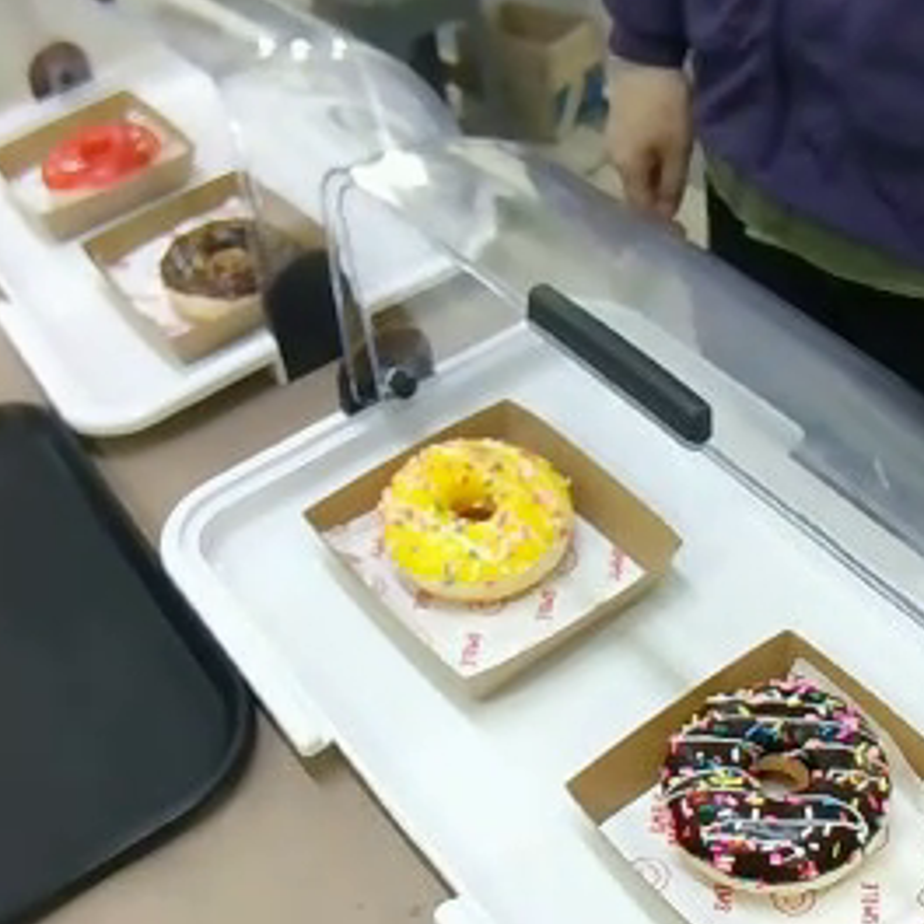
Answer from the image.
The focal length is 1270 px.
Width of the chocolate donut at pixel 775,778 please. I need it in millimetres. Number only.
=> 91
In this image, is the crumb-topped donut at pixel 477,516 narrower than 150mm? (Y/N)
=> Y
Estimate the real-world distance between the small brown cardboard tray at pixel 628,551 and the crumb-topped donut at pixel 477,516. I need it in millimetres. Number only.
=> 76
